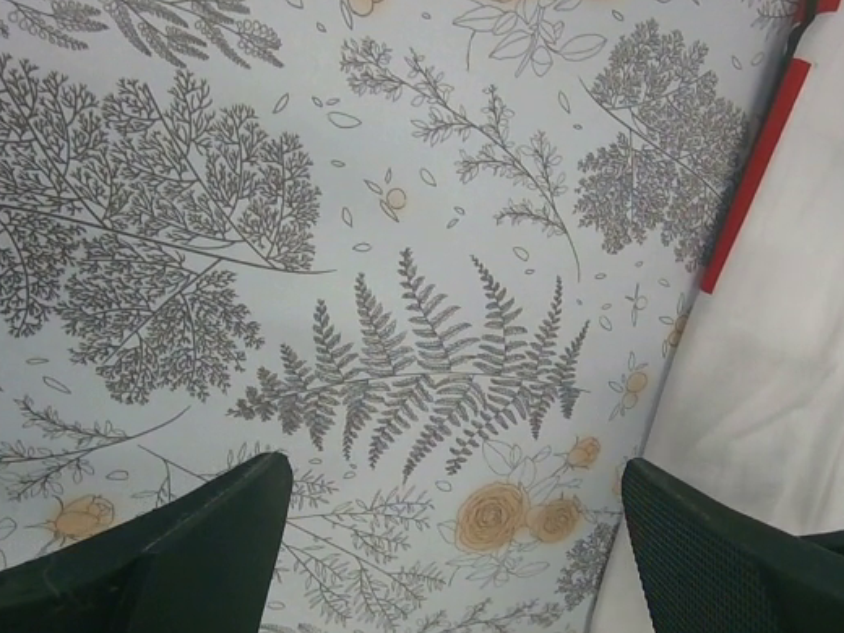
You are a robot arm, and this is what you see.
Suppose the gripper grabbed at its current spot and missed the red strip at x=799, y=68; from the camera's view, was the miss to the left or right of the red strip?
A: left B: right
A
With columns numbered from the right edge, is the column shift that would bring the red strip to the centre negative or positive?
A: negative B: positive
B
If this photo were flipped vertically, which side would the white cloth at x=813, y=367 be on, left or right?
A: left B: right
B
